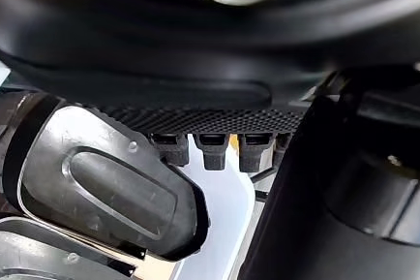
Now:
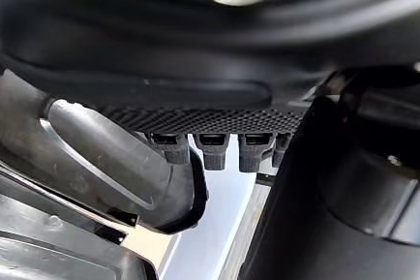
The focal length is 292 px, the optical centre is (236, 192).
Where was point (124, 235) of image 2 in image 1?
[134, 268]
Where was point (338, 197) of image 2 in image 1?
on the gripper
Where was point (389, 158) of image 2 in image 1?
on the gripper
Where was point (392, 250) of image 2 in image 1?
on the gripper
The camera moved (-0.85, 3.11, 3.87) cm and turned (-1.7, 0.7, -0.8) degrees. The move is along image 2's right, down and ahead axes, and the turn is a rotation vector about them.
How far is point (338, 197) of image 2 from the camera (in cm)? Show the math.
In image 1: it moves with the camera, so can't triangulate
Depth by eye ≈ 6.0 cm
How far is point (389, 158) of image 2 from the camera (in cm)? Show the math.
In image 1: it moves with the camera, so can't triangulate
Depth by eye ≈ 5.5 cm
